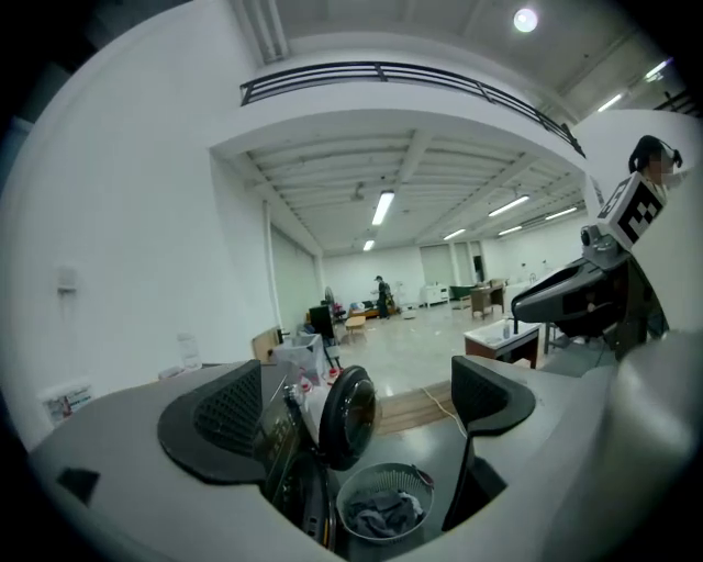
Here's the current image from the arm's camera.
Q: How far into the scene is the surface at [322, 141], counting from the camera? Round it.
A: Relative to the camera, the surface at [322, 141] sits at a depth of 1.5 m.
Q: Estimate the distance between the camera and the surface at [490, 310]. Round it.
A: The depth of the surface at [490, 310] is 3.7 m.
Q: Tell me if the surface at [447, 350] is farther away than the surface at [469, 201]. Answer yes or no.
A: no
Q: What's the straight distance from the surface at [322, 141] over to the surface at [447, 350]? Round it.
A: In the real scene, the surface at [322, 141] and the surface at [447, 350] are separated by 3.4 m, point to point.
